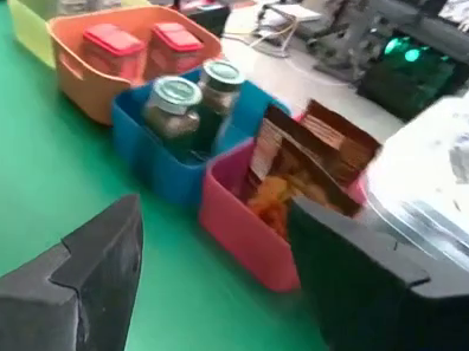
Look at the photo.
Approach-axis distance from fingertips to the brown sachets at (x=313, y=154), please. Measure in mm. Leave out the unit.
206

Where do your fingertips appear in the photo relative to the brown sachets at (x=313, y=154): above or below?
below

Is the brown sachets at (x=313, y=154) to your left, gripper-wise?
no

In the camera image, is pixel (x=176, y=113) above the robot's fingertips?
yes

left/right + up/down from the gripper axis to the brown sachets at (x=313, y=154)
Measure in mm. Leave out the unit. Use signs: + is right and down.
(99, 67)

